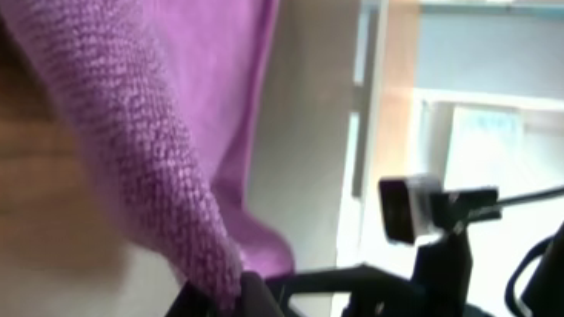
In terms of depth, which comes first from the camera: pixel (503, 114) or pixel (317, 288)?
Pixel (317, 288).
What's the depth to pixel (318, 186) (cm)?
68.2 cm.
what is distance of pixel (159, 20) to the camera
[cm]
23.9 cm.
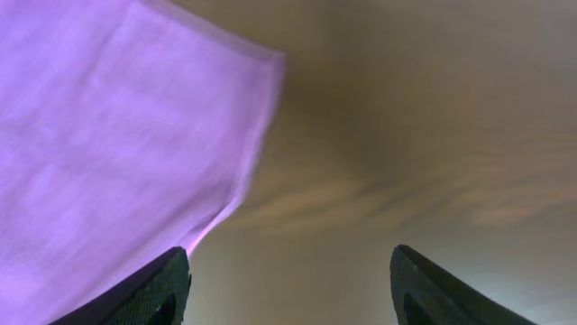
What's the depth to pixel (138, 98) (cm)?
23.0 cm.
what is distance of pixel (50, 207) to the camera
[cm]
21.0 cm.
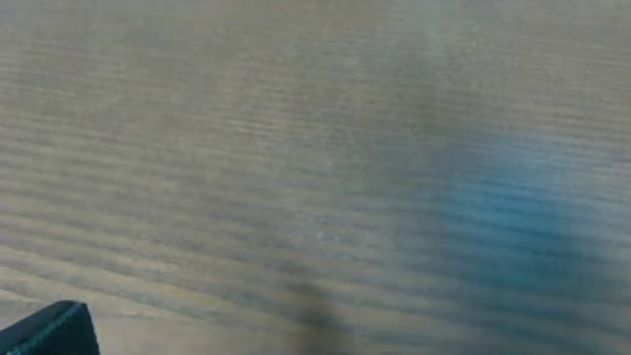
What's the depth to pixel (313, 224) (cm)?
22.1 cm.
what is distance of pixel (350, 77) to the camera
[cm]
25.4 cm.
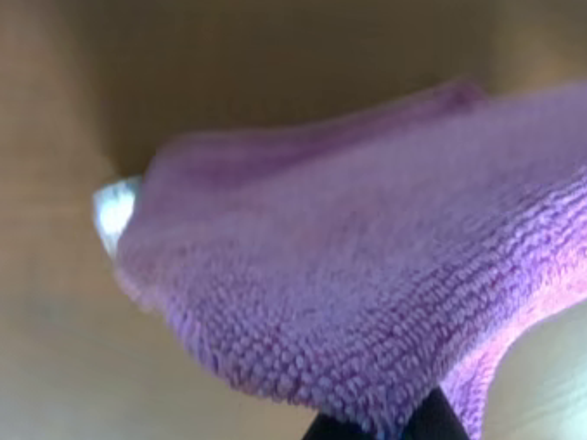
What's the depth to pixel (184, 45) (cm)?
29.8 cm.
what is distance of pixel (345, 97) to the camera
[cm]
33.5 cm.
